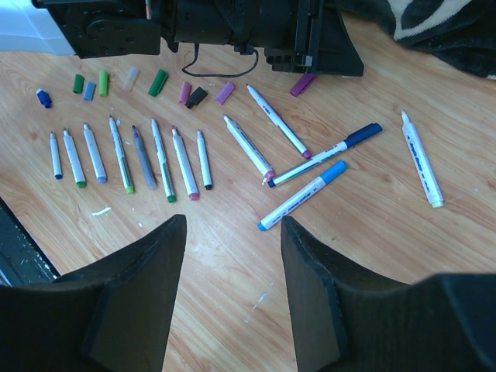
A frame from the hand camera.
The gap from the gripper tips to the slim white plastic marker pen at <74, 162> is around 16 inches.
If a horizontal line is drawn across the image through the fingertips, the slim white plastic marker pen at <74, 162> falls above it.
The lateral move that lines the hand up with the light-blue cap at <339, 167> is 4 inches to the right.
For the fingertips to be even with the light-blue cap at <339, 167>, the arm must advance 6 inches.
